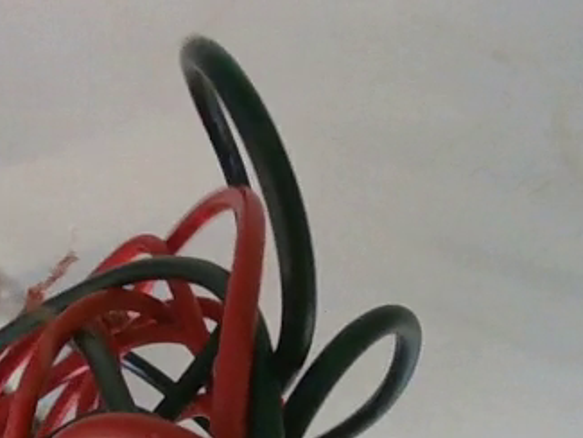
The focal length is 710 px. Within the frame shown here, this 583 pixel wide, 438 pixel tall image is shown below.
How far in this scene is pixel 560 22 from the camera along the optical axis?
142mm

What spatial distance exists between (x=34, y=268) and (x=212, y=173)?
7.21 inches

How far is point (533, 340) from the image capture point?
167mm

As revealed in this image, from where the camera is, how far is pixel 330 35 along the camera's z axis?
0.600 feet

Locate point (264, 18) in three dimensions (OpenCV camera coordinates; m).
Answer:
(-0.008, -0.054, 0.197)

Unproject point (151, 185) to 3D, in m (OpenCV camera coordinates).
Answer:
(-0.052, -0.012, 0.263)

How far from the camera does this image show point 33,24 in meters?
0.290

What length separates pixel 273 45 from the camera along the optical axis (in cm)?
19.8

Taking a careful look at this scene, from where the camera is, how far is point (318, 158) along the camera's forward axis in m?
0.198

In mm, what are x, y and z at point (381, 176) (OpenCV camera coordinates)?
(23, -10, 184)

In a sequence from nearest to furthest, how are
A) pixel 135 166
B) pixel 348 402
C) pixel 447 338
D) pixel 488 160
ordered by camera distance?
pixel 488 160 < pixel 447 338 < pixel 348 402 < pixel 135 166

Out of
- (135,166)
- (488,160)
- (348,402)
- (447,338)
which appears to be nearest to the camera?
(488,160)

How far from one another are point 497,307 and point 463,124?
0.044 m

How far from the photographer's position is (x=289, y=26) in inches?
7.54

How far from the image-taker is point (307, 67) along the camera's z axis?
19.2cm

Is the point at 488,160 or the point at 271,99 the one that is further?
the point at 271,99

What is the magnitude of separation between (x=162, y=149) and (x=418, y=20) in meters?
0.116

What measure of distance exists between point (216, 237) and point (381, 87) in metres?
0.089

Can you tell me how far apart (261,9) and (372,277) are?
79 millimetres

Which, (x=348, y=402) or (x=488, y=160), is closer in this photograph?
(x=488, y=160)

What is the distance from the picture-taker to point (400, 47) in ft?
0.557

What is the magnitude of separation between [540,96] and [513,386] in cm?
7.1
